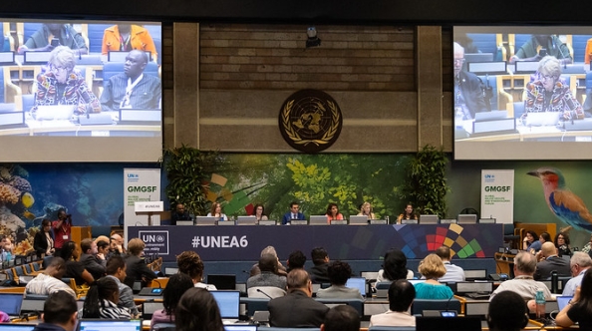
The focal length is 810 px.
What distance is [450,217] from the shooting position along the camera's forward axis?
60.6 feet

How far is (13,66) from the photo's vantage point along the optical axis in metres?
16.8

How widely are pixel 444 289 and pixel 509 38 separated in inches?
463

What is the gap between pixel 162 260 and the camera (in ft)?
44.3

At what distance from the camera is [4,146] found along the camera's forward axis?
665 inches

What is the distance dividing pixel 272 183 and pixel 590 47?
7.77m

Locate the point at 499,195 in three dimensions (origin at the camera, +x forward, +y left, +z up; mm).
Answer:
(18178, -4566, -681)

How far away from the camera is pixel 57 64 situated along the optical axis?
1693 cm

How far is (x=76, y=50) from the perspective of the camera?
1701 centimetres

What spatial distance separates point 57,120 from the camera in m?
17.0

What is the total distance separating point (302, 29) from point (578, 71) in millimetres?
6234

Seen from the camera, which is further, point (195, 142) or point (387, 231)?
point (195, 142)

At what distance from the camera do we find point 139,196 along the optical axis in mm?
16831

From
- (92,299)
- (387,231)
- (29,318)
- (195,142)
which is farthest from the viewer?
(195,142)

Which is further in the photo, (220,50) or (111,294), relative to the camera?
(220,50)

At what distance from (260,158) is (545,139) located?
6.36 m

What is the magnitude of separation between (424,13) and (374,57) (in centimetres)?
297

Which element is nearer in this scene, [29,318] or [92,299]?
[92,299]

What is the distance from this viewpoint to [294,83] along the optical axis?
18.3 metres

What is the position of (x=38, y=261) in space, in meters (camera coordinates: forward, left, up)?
(13.26, 4.22, -1.57)

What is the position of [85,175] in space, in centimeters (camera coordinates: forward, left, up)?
(1752, 456, -23)

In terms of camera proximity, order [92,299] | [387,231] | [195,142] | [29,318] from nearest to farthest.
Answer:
[92,299], [29,318], [387,231], [195,142]

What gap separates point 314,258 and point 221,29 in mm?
9534
